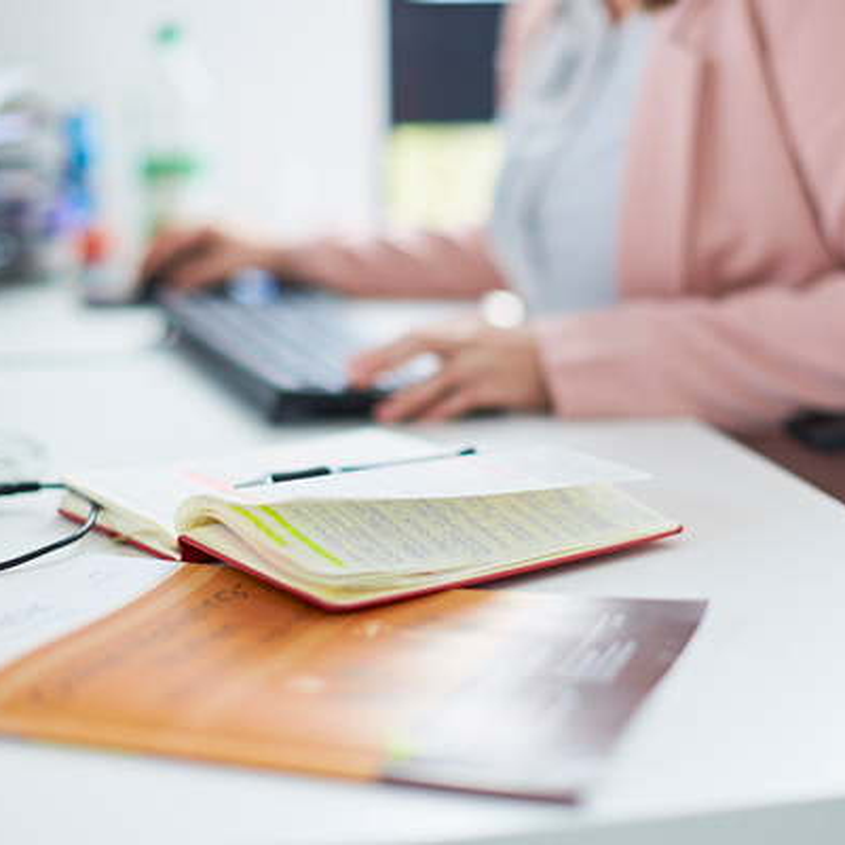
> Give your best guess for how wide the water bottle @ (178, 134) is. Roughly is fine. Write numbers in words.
eight centimetres
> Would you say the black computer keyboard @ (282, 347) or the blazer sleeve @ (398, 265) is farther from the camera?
the blazer sleeve
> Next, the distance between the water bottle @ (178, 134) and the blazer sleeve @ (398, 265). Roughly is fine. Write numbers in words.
forty-one centimetres
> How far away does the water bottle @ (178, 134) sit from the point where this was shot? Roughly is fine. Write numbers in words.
two hundred one centimetres
